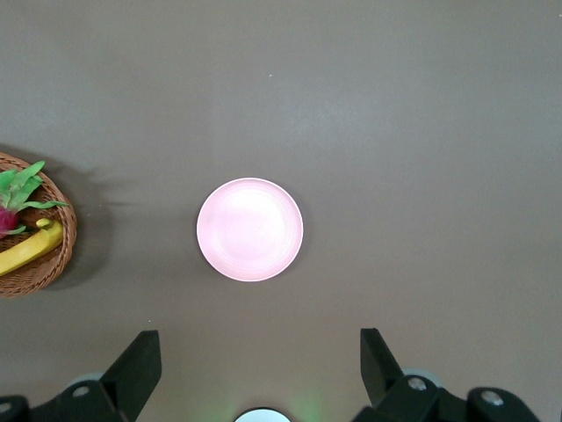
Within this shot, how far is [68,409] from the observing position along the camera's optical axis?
9.5 cm

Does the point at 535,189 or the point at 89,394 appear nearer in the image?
the point at 89,394

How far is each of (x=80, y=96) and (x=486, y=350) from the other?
37.51 inches

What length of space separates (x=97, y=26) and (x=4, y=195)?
12.78 inches

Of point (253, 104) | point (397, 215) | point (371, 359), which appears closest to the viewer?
point (371, 359)

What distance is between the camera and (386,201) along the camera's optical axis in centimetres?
66.3

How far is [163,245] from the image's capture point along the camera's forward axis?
2.139ft

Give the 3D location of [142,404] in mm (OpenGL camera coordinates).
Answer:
(-55, -75, -131)

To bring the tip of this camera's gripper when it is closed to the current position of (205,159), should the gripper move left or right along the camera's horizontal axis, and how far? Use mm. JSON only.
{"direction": "left", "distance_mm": 133}

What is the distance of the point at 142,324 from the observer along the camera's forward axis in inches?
26.48

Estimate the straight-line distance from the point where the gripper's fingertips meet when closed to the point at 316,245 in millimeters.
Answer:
511

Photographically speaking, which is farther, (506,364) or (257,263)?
(506,364)

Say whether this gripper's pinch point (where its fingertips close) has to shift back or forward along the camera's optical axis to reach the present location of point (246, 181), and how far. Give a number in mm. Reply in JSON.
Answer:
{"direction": "forward", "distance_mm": 469}

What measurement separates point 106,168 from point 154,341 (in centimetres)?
57.0

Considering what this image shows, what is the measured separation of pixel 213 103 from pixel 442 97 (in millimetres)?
428

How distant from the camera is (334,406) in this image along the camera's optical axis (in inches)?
28.39

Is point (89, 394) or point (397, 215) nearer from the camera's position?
point (89, 394)

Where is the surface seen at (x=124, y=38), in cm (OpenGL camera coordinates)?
(-28.1, 30.8, -59.5)

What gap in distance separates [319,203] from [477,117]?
346 mm

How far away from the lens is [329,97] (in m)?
0.628

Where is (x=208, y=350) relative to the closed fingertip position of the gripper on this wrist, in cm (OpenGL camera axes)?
(-14.1, -22.0, -52.4)

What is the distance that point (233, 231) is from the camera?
0.648m

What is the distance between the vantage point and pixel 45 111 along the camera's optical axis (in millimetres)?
605

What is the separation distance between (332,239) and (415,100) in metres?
0.307

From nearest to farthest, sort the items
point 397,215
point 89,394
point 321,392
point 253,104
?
1. point 89,394
2. point 253,104
3. point 397,215
4. point 321,392

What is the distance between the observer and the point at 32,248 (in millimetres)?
585

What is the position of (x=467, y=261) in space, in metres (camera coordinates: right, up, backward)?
(0.377, -0.100, -0.690)
